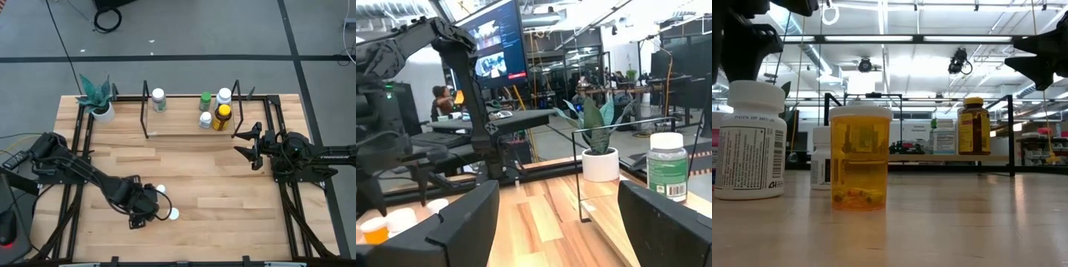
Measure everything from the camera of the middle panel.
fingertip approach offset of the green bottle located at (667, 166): 28.0 cm
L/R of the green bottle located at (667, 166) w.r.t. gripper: Right
